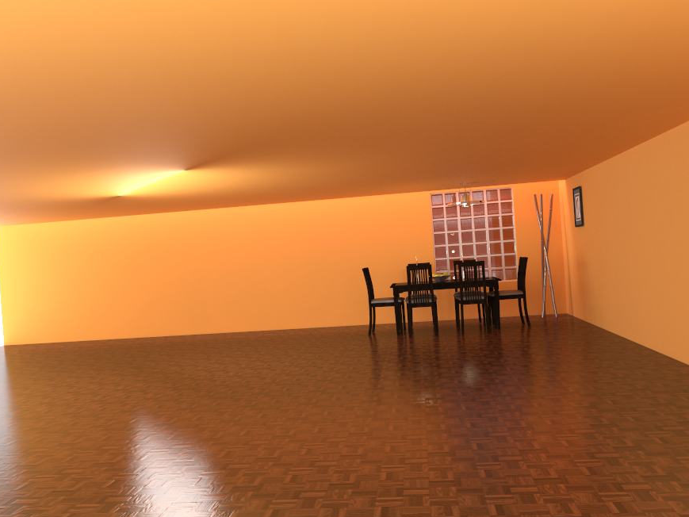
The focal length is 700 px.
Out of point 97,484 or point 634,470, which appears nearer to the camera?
point 634,470

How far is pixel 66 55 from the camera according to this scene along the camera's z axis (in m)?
2.37

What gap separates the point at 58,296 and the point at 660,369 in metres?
8.12

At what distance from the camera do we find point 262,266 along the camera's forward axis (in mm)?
9745

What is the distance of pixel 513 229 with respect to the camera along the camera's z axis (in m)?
9.41

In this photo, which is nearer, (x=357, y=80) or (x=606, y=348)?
(x=357, y=80)

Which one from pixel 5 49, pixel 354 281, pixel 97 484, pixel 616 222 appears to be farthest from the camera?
pixel 354 281

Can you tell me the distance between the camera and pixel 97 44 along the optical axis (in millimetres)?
2282

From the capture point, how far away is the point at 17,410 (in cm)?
509

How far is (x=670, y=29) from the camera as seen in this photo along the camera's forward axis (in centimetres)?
265

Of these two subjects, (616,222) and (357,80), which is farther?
(616,222)

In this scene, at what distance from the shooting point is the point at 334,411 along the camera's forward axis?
4.39 meters

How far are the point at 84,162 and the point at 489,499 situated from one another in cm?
341

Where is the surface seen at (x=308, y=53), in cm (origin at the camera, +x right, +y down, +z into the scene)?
(-13, -75, 258)

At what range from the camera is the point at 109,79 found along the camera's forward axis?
8.90 ft

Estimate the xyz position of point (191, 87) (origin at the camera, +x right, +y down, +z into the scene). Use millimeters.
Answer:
(-642, -716, 2934)

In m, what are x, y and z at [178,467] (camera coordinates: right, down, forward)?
(-0.80, 1.01, 3.37)

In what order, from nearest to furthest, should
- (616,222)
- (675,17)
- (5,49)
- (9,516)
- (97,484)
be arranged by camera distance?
(5,49) → (675,17) → (9,516) → (97,484) → (616,222)

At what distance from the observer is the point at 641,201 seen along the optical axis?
598cm

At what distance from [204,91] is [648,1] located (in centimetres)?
174

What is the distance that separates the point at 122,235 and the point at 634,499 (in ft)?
28.1

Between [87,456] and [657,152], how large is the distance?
4.60m

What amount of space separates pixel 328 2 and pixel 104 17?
2.16ft
